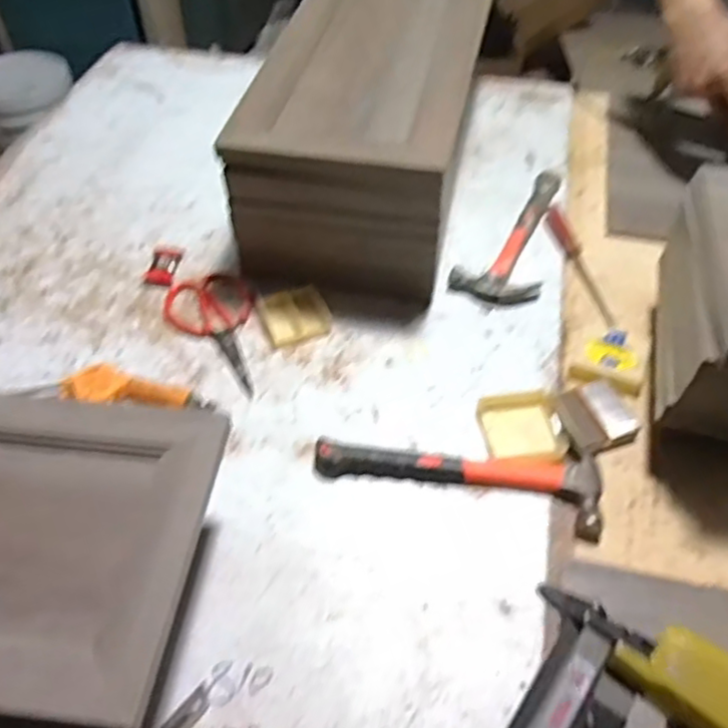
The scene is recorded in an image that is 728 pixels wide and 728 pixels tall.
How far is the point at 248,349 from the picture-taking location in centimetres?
74.2

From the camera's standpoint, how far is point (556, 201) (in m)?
0.887

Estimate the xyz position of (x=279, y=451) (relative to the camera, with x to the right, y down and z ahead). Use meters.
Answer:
(-0.081, 0.084, 0.657)

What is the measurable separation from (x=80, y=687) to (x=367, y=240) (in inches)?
19.46

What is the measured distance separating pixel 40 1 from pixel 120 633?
2.274 meters

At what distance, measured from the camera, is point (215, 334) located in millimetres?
758

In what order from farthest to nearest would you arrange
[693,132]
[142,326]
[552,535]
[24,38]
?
[24,38] > [693,132] > [142,326] > [552,535]

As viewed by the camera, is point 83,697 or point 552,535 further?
point 552,535

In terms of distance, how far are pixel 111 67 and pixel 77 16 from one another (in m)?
1.348

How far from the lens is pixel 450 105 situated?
726 mm

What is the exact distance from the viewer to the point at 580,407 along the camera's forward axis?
680 mm

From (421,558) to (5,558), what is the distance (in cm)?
32.3

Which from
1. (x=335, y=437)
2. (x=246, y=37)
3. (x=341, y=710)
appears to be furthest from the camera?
(x=246, y=37)

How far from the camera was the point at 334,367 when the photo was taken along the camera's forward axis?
0.733 m

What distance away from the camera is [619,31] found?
6.616 ft

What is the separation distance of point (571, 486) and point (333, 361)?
274mm

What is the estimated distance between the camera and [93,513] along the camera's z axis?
510 millimetres

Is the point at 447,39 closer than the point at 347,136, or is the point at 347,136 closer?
the point at 347,136

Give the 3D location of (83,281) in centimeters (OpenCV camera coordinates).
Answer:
(-33.1, -9.8, 81.3)

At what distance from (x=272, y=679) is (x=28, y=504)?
22.7 cm

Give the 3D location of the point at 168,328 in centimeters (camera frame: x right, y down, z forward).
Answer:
(-21.6, -3.9, 76.4)

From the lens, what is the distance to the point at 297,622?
1.818 ft

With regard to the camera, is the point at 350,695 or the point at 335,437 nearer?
the point at 350,695
